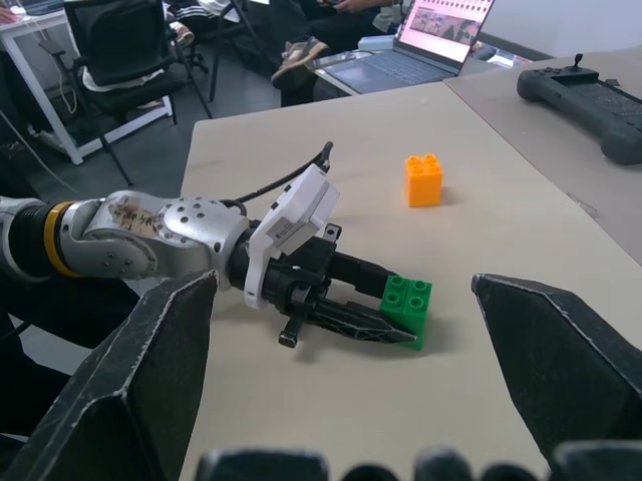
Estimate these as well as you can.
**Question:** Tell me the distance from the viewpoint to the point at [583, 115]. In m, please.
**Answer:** 0.451 m, roughly.

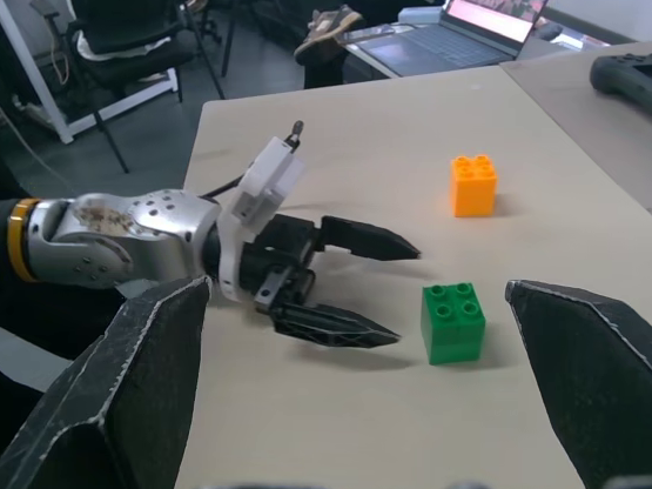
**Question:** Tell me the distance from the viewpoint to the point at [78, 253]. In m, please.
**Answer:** 0.297 m, roughly.

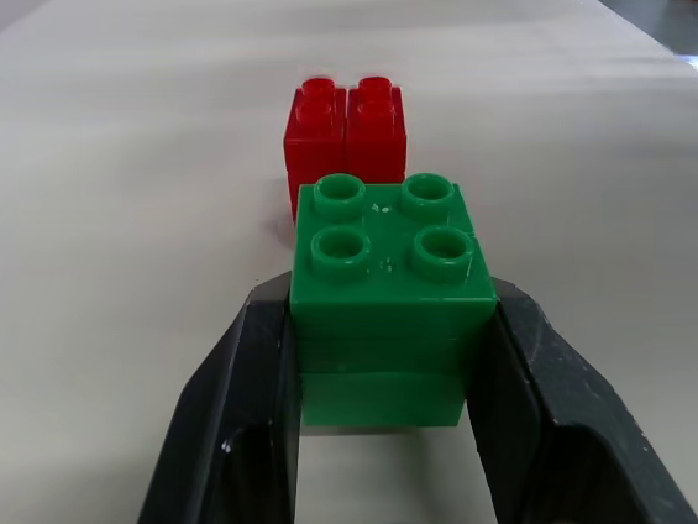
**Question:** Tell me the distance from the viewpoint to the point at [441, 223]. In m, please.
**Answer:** 0.091 m, roughly.

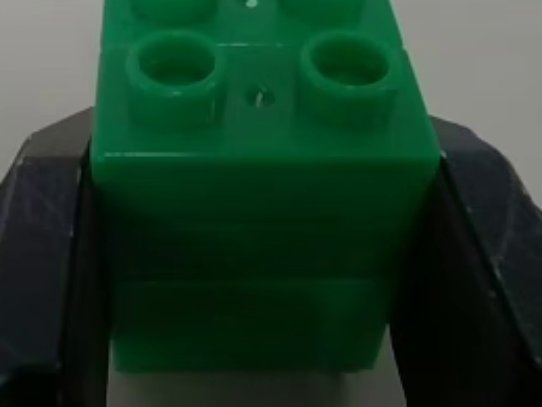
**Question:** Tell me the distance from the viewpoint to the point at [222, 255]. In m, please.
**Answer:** 0.082 m, roughly.

